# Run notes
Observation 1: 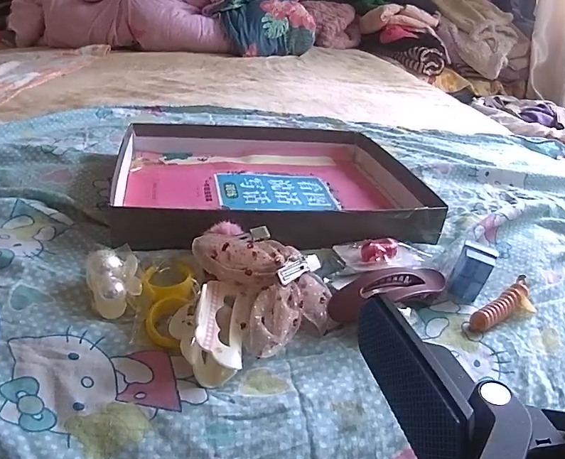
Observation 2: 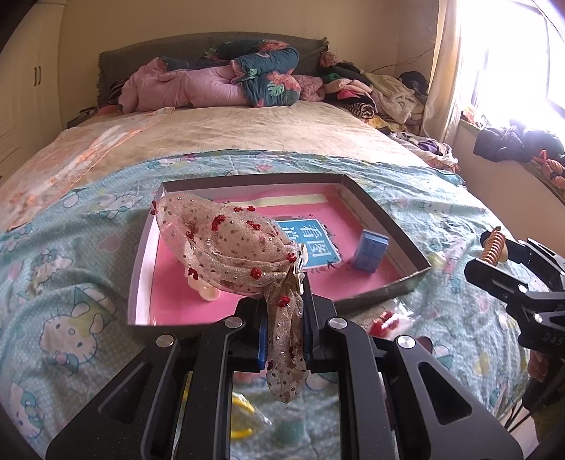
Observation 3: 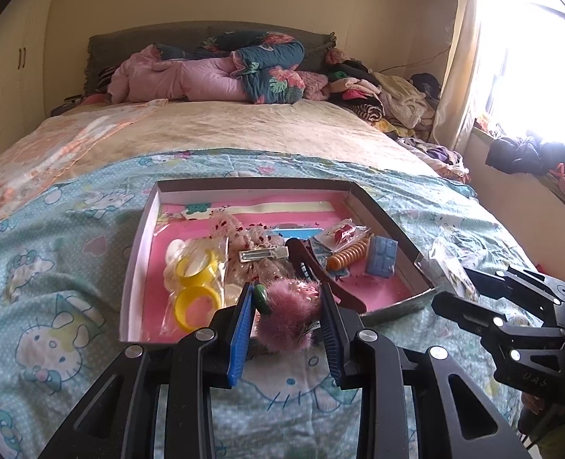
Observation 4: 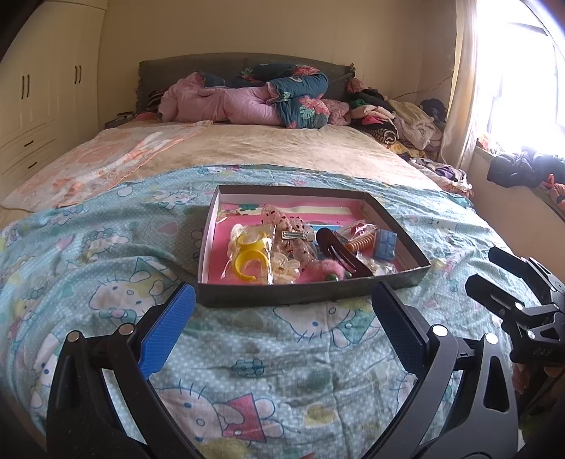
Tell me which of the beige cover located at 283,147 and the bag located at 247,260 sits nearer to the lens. The bag.
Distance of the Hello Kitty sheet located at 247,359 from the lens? 6.8 inches.
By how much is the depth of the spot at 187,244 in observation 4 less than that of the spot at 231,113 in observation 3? 20.2 inches.
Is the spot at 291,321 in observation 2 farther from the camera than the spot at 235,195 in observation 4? Nope.
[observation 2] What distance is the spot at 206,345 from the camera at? 2.4 inches.
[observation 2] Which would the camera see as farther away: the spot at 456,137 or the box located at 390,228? The spot at 456,137.
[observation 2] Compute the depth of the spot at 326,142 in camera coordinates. 25.3 inches.
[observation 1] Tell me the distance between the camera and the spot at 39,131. 20.5 inches.
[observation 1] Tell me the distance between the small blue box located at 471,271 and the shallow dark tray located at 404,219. 3.0 inches.
